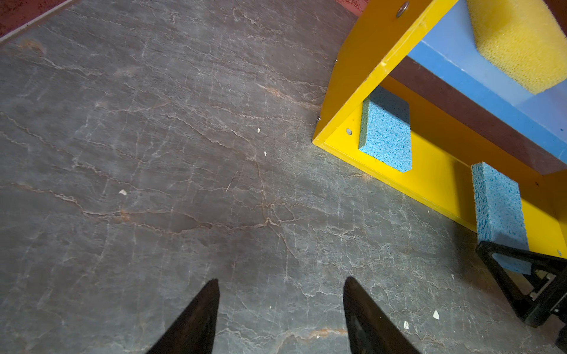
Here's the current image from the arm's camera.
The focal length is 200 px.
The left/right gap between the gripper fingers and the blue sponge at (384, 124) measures 15 centimetres right.
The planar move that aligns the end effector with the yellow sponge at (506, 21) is 17 centimetres right and 12 centimetres up.
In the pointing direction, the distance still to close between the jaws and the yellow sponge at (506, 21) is 12 centimetres.
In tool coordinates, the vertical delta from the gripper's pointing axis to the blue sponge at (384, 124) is 2 centimetres up.
